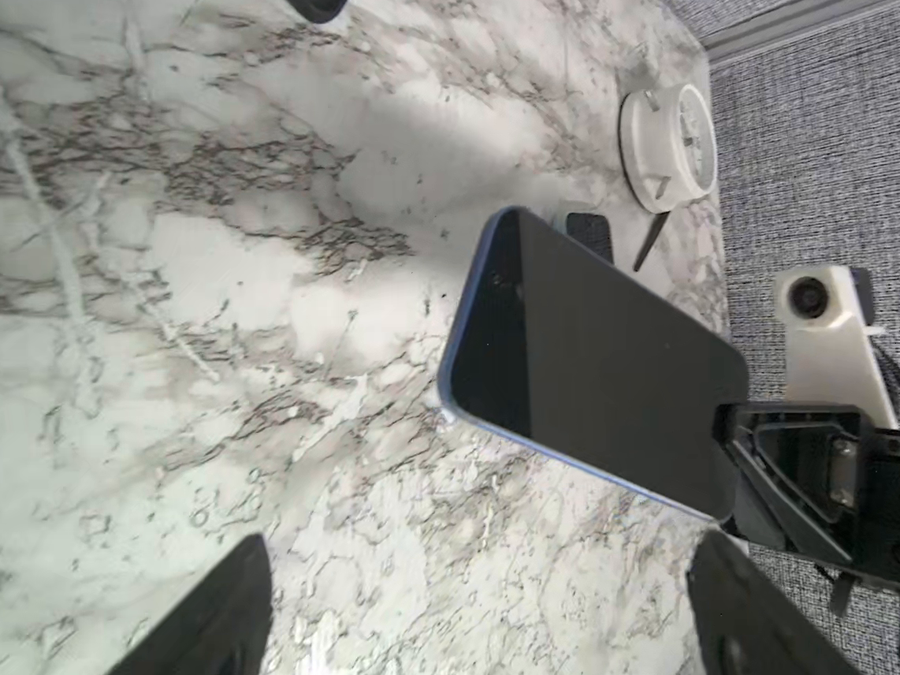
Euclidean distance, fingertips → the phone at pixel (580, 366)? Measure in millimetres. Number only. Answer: 99
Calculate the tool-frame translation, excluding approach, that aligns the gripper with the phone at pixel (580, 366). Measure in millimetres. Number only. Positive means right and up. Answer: (38, -25)
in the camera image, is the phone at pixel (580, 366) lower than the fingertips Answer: no
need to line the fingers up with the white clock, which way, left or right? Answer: right
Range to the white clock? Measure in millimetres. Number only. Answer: 468
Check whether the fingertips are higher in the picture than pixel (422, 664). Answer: yes
